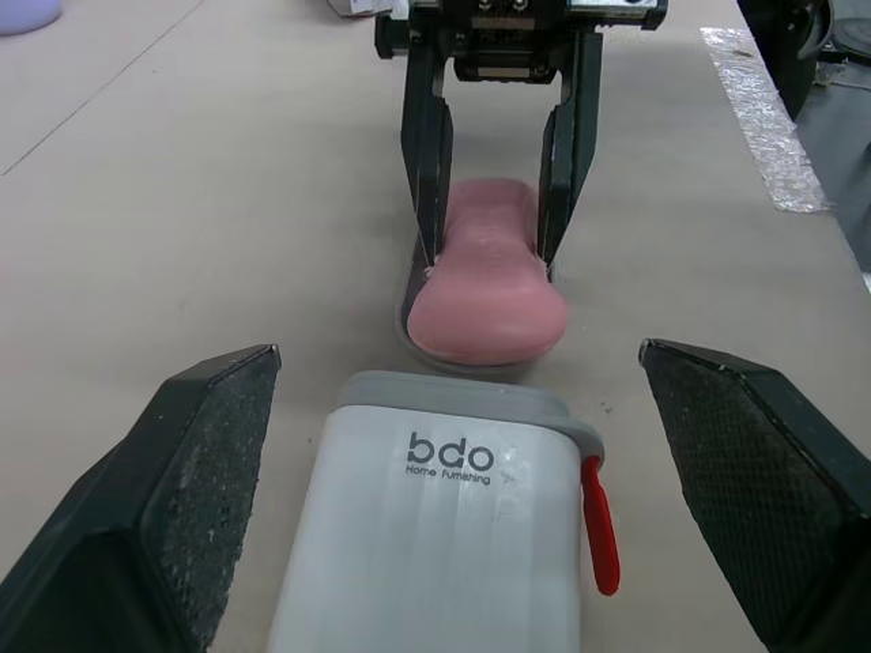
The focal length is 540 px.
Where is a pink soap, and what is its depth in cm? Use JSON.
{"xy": [487, 306], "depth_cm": 15.6}
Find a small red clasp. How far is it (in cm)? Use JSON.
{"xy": [596, 513], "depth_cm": 12.4}
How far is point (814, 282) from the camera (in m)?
0.208
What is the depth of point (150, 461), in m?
0.061
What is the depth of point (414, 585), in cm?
10.4
